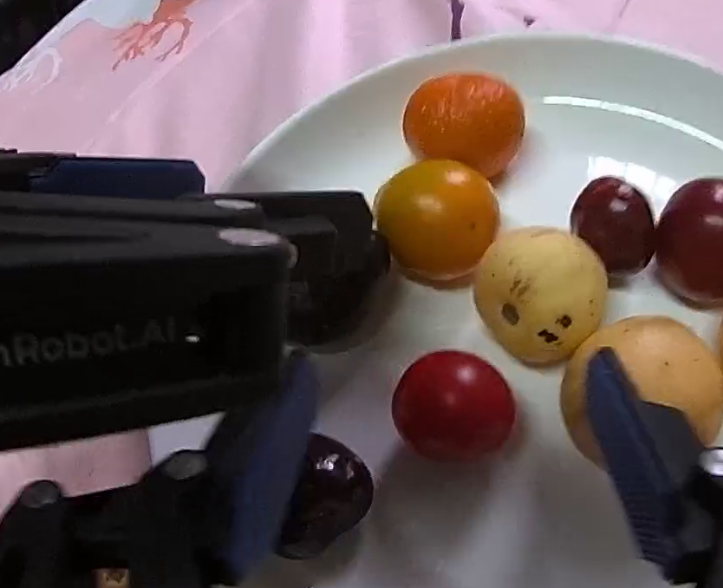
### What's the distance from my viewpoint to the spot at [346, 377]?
17.4 centimeters.

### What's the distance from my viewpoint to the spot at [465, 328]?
17.1 centimeters.

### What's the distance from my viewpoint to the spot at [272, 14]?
31.6 centimeters.

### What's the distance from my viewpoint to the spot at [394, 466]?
15.5 centimeters.

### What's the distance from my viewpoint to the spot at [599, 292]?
13.7 centimeters.

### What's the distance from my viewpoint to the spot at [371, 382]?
17.1 centimeters.

